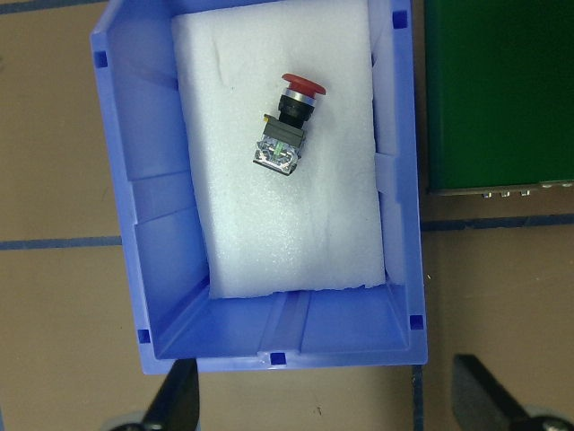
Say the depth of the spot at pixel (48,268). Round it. 44 centimeters
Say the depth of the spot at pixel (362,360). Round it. 28 centimeters
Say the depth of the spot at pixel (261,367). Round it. 29 centimeters
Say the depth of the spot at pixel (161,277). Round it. 32 centimeters
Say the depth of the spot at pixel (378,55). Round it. 31 centimeters
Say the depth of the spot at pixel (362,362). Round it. 28 centimeters
